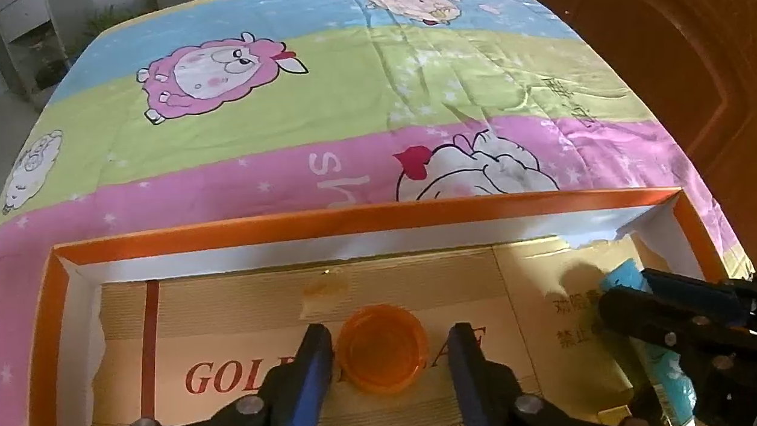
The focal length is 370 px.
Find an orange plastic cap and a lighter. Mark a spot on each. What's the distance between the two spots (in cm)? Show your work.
Orange plastic cap: at (382, 349), depth: about 12.4 cm
Lighter: at (629, 279), depth: about 13.8 cm
Gap in the image plane: about 10.9 cm
Depth gap = 13.8 - 12.4 = 1.4 cm
Distance = sqrt(gap in the image plane^2 + depth gap^2) = sqrt(10.9^2 + 1.4^2) = 11.0 cm
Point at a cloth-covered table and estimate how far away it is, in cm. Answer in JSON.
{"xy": [337, 82], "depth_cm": 21.5}
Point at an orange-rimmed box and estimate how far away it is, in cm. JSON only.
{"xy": [364, 218], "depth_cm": 12.7}
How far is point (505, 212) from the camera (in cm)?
13.9
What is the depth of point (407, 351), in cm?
12.1
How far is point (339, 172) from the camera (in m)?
0.174
